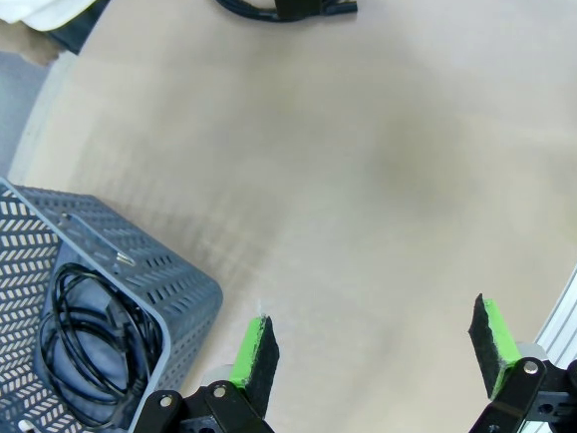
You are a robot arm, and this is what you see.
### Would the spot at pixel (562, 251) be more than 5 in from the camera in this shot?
Yes.

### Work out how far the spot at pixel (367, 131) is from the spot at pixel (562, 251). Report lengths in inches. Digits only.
8.9

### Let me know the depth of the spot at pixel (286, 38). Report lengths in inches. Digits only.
12.5

